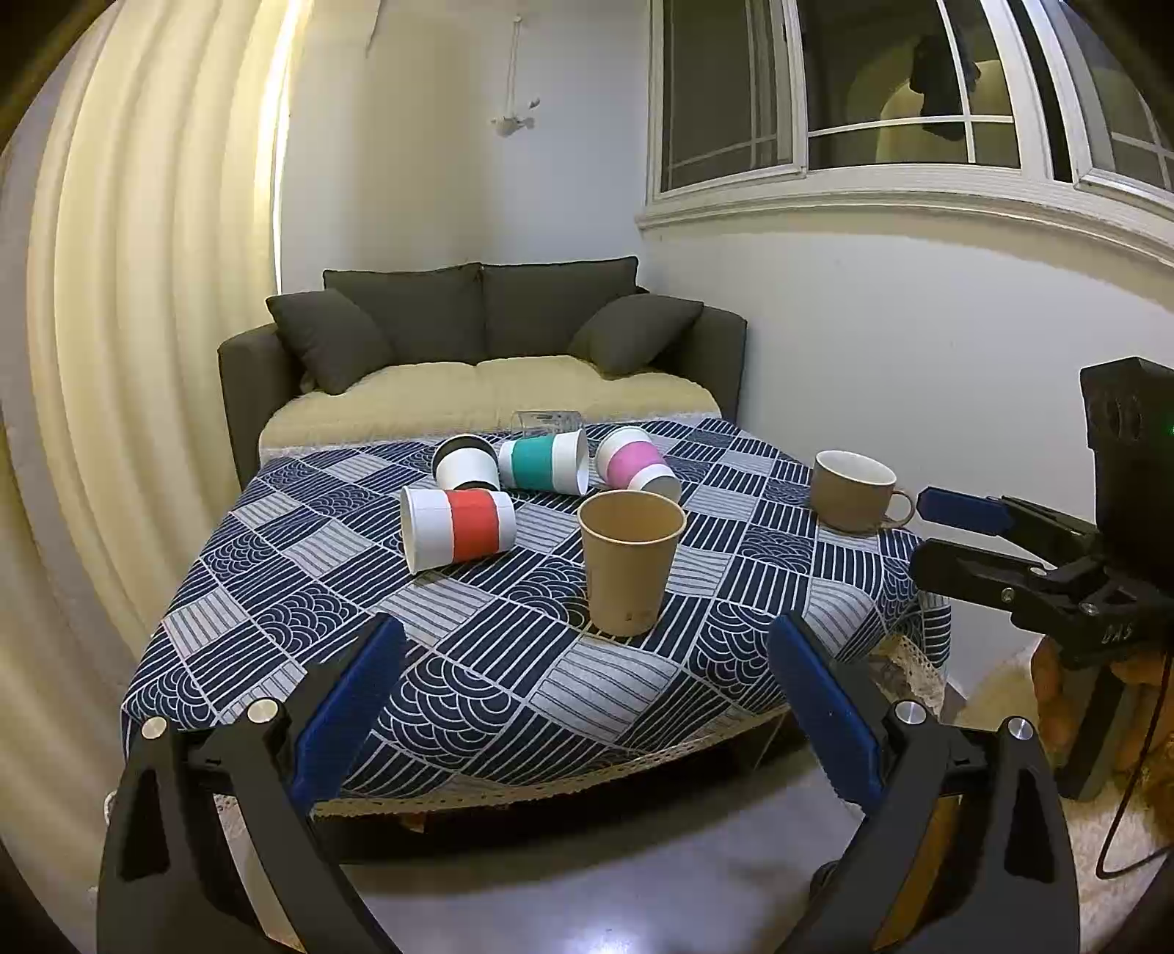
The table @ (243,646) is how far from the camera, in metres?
Roughly 0.255 metres

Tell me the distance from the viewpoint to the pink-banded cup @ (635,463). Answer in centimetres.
Roughly 46.6 centimetres

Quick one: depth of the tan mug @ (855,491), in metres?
Roughly 0.416 metres

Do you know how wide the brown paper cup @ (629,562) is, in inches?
Roughly 2.2 inches

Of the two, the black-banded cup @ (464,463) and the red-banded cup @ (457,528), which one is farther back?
The black-banded cup

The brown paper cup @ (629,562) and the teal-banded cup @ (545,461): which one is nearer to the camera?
The brown paper cup

